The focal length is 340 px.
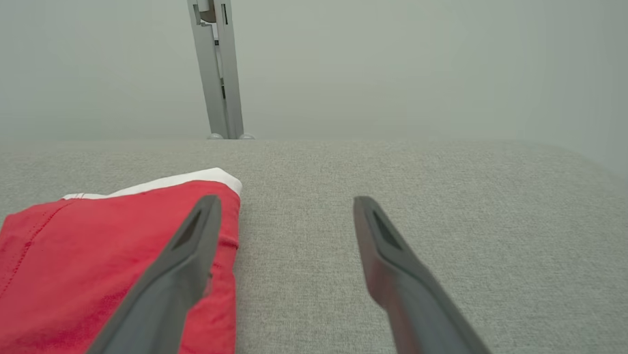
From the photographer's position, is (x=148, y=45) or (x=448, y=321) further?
(x=148, y=45)

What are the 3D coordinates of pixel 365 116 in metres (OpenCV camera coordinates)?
(0.108, -0.128, 0.733)

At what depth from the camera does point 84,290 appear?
0.593ft

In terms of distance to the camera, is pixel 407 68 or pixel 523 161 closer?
pixel 523 161

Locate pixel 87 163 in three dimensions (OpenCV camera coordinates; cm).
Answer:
(-26.7, -1.6, 37.0)

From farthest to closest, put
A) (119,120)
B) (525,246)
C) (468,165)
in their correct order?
(119,120) → (468,165) → (525,246)

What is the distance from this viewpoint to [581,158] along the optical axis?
427 millimetres

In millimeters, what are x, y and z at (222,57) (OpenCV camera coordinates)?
(-183, -239, 657)

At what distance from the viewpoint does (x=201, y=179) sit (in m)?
0.26

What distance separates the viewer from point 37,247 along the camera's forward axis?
190mm

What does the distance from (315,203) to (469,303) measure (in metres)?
0.14

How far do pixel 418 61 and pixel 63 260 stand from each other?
2.167 ft

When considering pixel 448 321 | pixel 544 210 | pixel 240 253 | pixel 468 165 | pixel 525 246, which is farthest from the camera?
pixel 468 165

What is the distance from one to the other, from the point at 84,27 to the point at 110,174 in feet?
1.50

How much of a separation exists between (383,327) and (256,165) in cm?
21.9

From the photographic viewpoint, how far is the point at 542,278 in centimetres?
25.1

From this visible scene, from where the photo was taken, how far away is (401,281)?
7.8cm

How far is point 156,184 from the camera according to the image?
0.26 metres

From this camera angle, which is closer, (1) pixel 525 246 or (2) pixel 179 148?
(1) pixel 525 246

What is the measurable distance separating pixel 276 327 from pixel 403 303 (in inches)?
6.04

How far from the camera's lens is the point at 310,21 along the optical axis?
62.8 cm

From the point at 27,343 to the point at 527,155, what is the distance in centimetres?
49.2

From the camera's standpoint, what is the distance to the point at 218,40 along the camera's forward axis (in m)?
0.65
